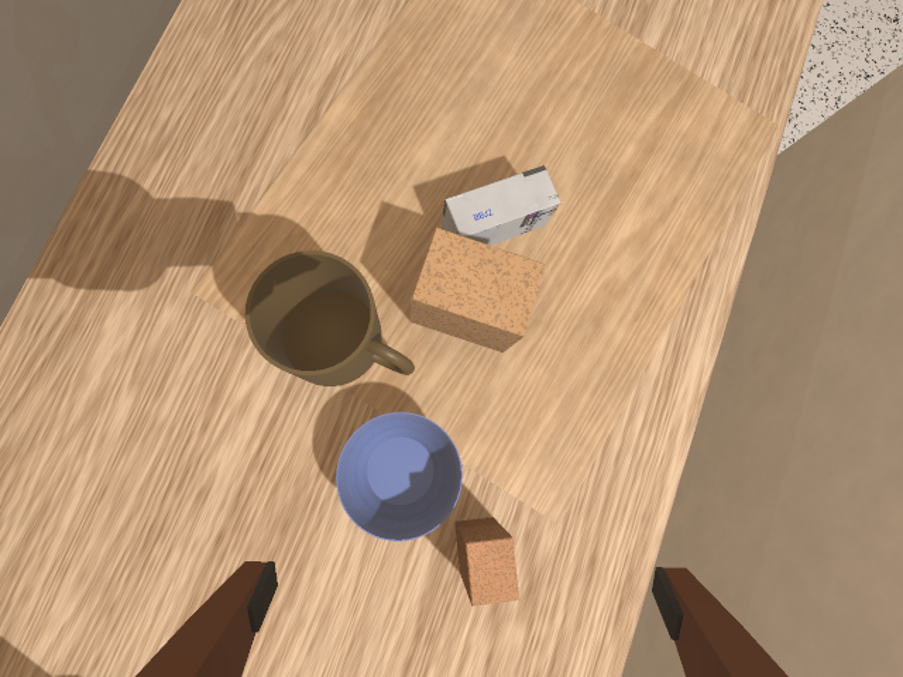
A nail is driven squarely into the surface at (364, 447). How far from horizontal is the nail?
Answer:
29 deg
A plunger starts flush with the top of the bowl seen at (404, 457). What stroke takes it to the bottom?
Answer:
0.046 metres
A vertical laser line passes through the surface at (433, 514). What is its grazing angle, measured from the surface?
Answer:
21 deg
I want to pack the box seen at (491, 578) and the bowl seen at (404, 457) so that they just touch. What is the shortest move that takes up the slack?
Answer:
0.015 metres
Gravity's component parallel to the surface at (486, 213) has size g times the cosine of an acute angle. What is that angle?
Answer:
90 deg
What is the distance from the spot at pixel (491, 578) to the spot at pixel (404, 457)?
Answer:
0.130 metres
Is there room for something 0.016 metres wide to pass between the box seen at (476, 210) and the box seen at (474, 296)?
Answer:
no
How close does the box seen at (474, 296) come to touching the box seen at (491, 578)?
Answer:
0.143 metres
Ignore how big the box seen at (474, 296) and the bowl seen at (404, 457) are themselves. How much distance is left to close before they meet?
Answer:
0.078 metres
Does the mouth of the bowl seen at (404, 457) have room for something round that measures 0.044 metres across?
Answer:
yes
